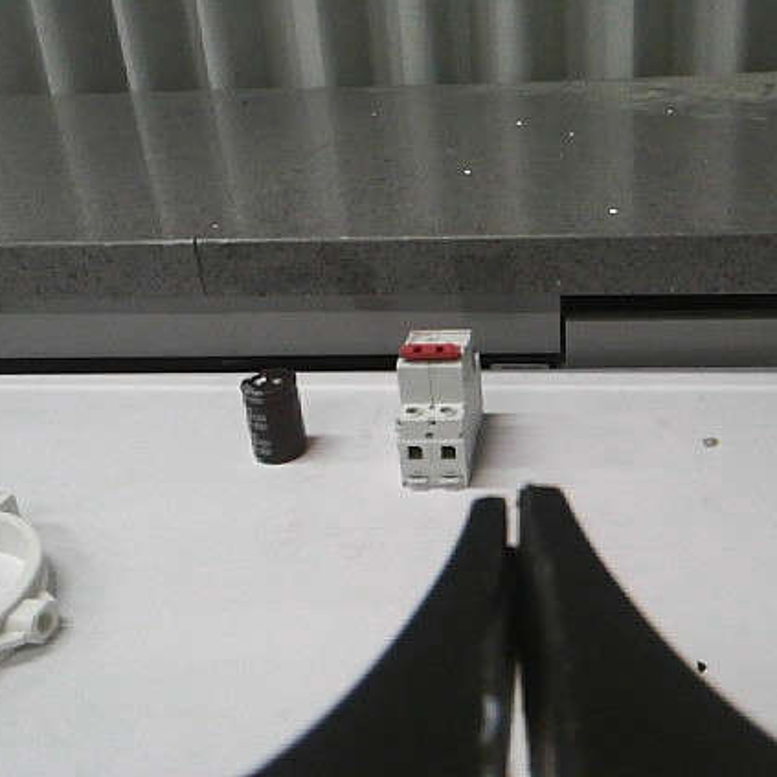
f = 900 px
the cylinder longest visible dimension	52 millimetres
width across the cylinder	27 millimetres
